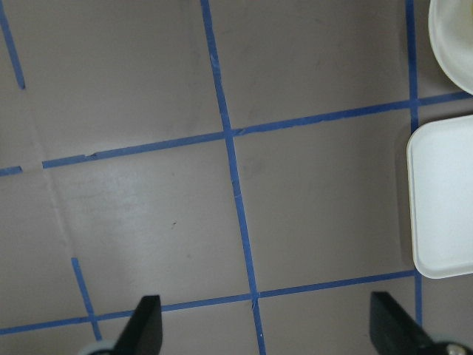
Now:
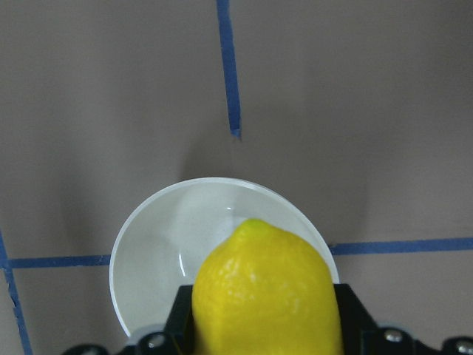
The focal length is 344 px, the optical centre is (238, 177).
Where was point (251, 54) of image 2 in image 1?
[21, 37]
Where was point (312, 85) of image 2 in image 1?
[61, 55]
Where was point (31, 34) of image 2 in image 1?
out of view
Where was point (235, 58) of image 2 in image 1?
[12, 40]
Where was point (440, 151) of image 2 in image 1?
[141, 91]
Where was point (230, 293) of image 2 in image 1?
out of view
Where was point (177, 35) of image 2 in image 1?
out of view
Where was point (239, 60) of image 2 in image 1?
[15, 41]
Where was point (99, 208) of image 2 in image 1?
out of view
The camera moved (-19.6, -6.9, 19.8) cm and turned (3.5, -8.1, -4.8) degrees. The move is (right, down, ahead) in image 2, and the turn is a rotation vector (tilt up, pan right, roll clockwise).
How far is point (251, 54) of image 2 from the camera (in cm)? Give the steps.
Same point in image 1: (21, 37)
Lens distortion: small
Corrected for the turn = (21, 37) rotated by (-3.5, 8.1, 4.8) degrees = (98, 56)
Shift in x = 98 - 251 = -153 px
Pixels from centre = 98 - 238 = -140 px
Depth = (focal length · move right - pixels from centre · move ahead) / shift = (344 · (-19.6) - (-140) · 19.8) / (-153) = (-6742.4 - (-2772)) / (-153) = -3970.4 / (-153) = 26.0 cm
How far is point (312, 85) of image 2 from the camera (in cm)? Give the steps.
Same point in image 1: (61, 55)
Lens distortion: small
Corrected for the turn = (61, 55) rotated by (-3.5, 8.1, 4.8) degrees = (130, 73)
Shift in x = 130 - 312 = -182 px
Pixels from centre = 130 - 238 = -108 px
Depth = (focal length · move right - pixels from centre · move ahead) / shift = (344 · (-19.6) - (-108) · 19.8) / (-182) = (-6742.4 - (-2138.4)) / (-182) = -4604 / (-182) = 25.3 cm
